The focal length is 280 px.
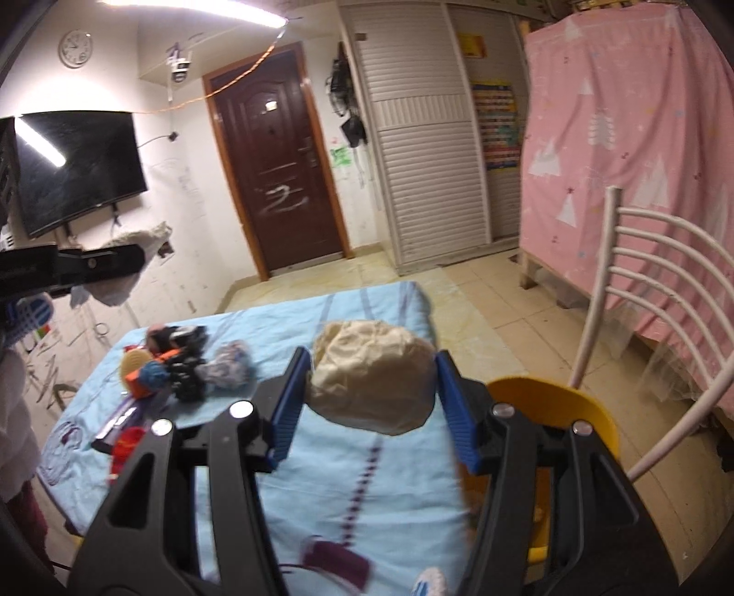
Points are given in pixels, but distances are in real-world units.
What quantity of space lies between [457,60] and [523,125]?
28.46 inches

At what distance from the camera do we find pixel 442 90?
4.905 feet

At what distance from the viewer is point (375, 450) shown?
0.172m

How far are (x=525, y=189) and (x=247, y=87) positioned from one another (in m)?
2.298

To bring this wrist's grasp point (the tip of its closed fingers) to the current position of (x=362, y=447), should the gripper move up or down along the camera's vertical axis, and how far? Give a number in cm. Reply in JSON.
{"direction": "down", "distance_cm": 7.5}

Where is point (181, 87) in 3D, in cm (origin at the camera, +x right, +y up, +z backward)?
(-168.3, 178.8, -157.7)

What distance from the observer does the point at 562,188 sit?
3.395ft

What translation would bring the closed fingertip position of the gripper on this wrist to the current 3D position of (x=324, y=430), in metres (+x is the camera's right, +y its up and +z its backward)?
(-0.037, -0.071, -0.065)

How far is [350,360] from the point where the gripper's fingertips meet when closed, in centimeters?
3.1

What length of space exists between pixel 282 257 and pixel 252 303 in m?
0.558

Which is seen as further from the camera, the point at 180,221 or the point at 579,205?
the point at 180,221

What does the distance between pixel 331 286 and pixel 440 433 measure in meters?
2.016

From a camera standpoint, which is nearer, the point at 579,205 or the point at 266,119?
the point at 579,205

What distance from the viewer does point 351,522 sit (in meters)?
0.126

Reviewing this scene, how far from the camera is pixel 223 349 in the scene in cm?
27.1

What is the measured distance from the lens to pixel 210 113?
5.844ft

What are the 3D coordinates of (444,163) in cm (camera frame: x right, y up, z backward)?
(48.7, 84.4, -173.1)

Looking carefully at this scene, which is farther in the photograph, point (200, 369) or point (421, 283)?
point (421, 283)

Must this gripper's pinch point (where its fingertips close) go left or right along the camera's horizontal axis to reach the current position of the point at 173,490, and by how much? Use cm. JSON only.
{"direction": "left", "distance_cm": 5.0}

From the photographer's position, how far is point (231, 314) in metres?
0.396

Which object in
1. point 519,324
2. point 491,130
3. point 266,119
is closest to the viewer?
point 519,324

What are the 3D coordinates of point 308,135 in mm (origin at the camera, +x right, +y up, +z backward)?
(-538, 1291, -2091)

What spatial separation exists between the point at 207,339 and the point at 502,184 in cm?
214.4

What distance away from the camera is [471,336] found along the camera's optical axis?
4.413ft

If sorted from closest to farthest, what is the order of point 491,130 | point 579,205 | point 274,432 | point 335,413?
point 274,432 → point 335,413 → point 579,205 → point 491,130

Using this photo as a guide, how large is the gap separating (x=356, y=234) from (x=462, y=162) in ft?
3.807

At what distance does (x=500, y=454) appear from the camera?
60 millimetres
